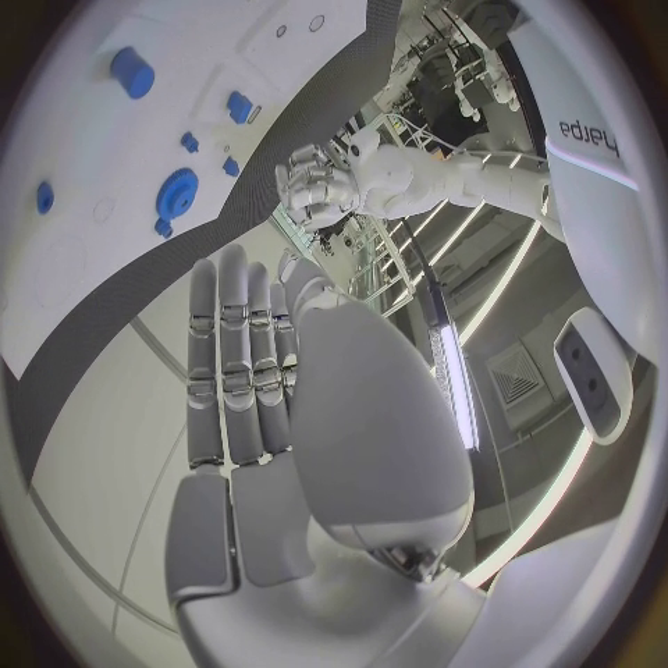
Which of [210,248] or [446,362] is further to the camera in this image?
[446,362]

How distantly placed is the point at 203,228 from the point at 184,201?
162 mm

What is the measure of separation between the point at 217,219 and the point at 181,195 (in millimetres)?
201

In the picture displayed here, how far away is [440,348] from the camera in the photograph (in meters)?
0.626

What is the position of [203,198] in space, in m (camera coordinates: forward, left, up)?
(0.240, 0.203, 0.178)

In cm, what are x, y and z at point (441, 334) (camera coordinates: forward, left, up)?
(63.6, -42.9, -0.2)

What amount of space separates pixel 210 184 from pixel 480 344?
3.081 meters

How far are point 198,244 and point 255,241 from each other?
1.024 m

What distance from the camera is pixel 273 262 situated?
1366 mm

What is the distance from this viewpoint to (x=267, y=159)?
32.9cm

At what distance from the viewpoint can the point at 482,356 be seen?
6.913ft

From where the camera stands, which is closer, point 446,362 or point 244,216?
point 244,216

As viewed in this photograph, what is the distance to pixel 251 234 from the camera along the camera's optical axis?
123.1 cm

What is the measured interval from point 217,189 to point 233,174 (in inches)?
2.09

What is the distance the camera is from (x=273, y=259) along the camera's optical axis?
136.5cm

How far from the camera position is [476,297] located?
8.500 feet

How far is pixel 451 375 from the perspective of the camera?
0.574 metres

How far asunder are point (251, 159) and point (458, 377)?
0.756 metres

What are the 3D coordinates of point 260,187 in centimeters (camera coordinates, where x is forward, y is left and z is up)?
(41.7, 17.3, 30.5)

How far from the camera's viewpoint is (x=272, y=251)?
135.0cm
